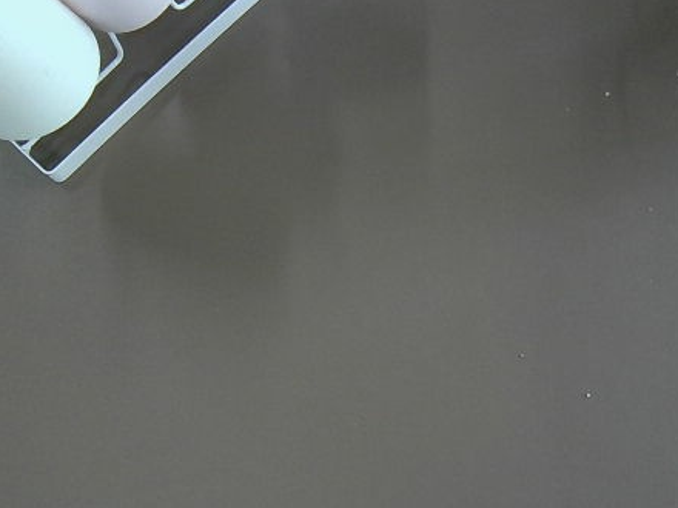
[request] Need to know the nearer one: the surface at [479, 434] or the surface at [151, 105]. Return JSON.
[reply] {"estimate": "surface at [479, 434]"}
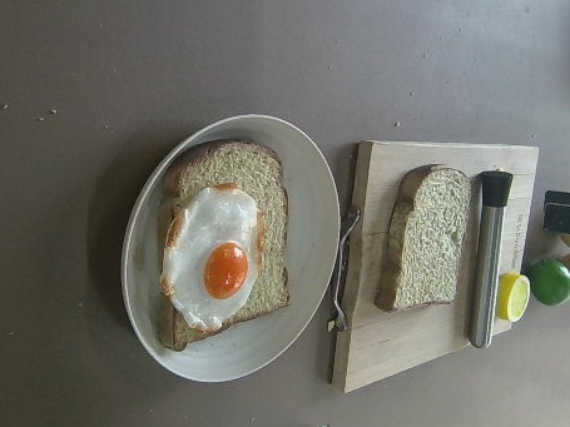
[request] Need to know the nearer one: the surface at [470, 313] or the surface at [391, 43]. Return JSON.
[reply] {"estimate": "surface at [391, 43]"}
